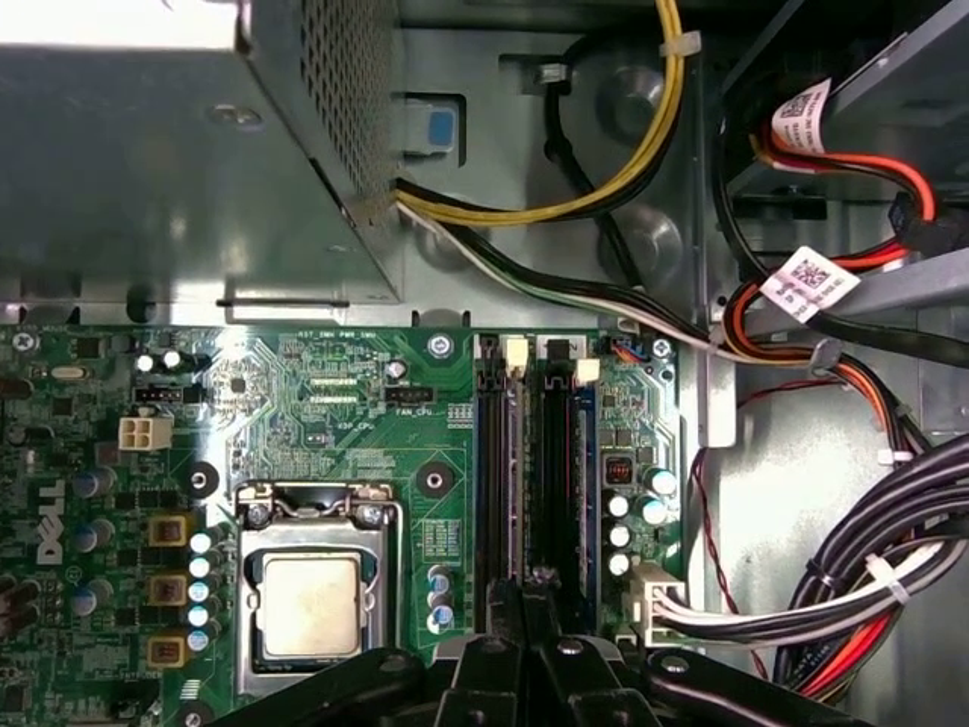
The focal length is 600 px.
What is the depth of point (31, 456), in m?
0.19
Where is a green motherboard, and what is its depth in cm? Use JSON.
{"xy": [206, 480], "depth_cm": 19.1}
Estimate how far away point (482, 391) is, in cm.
18.7
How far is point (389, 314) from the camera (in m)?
0.20
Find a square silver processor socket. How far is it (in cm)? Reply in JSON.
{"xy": [308, 617], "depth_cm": 18.6}
